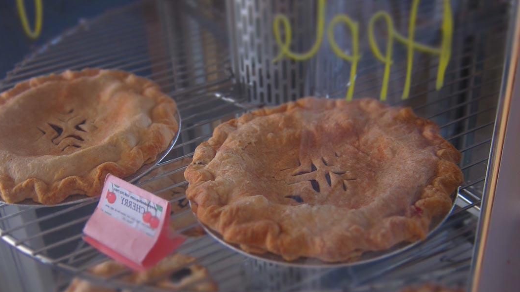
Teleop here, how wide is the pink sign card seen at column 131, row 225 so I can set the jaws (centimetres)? Maybe 6.7 centimetres.
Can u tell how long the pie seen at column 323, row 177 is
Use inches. around 9.8 inches
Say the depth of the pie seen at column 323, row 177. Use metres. Its depth is about 0.823 metres.
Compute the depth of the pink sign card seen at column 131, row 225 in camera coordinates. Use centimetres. It's about 77.0 centimetres away.
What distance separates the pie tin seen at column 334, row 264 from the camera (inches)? It's roughly 29.1 inches from the lens.
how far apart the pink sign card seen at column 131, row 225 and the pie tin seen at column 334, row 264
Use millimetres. Looks like 178 millimetres.
